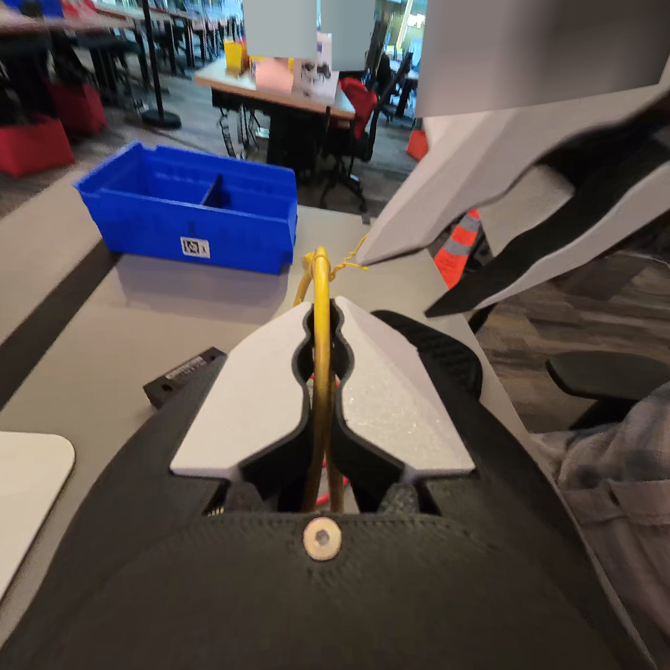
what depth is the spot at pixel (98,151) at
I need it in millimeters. 2309 mm
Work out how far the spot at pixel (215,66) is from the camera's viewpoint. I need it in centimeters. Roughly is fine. 158 cm
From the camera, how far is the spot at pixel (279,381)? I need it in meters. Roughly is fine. 0.08 m
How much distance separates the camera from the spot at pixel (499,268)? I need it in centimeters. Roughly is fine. 13 cm
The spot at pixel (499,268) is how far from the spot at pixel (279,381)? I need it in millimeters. 103 mm
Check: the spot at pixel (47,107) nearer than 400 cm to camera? yes
